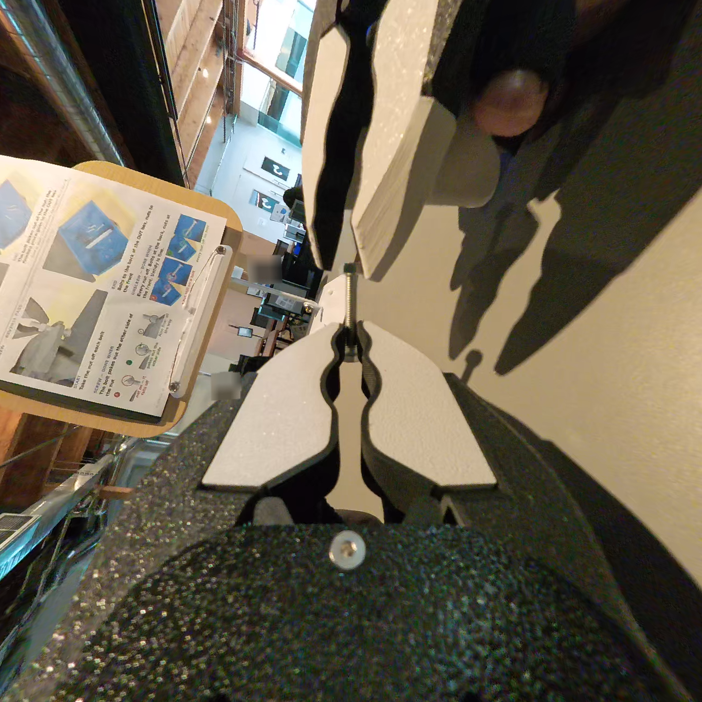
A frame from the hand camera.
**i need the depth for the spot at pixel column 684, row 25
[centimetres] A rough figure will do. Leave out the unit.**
11

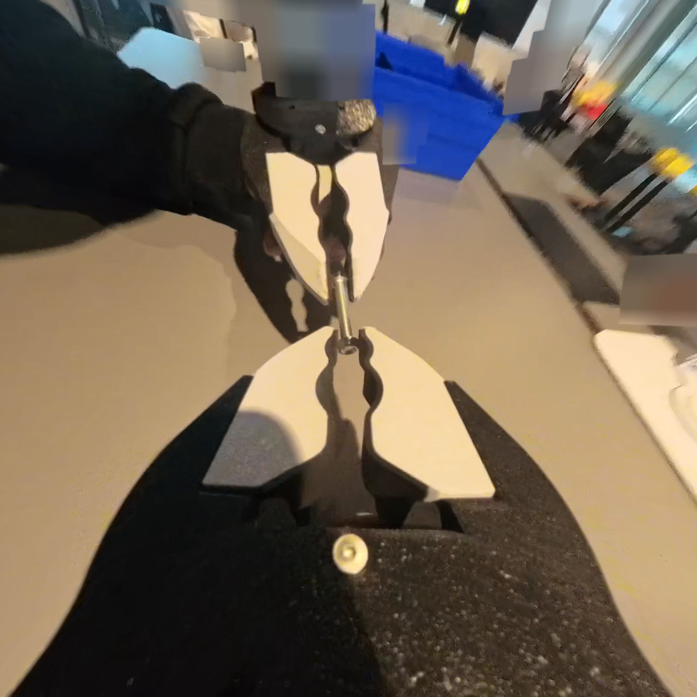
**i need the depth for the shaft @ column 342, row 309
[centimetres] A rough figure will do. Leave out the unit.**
15

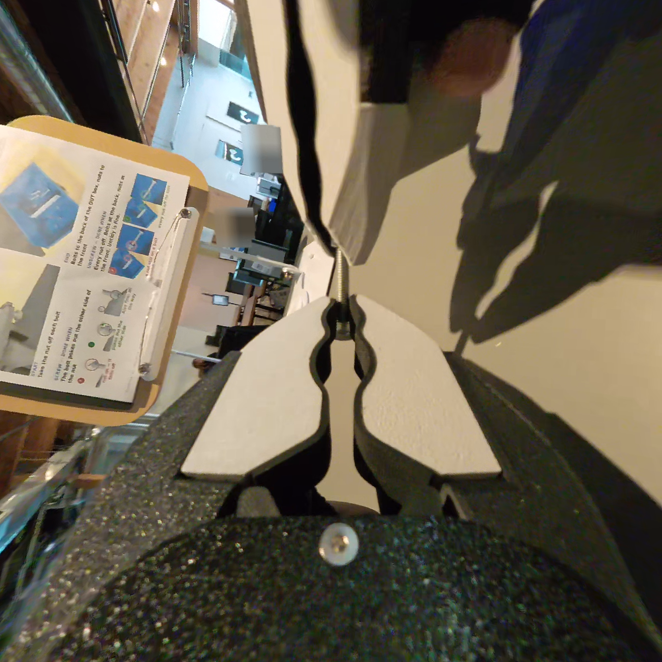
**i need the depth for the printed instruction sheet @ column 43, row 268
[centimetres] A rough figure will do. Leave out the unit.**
38

